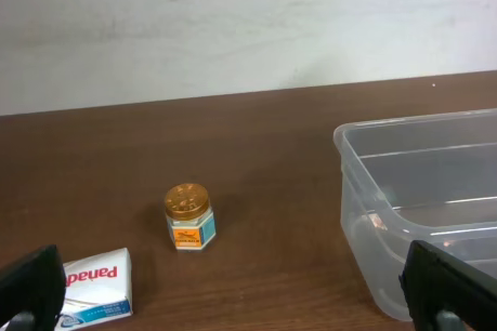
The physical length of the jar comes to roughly 6 cm.
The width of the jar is 4 cm.
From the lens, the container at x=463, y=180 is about 33 cm away.
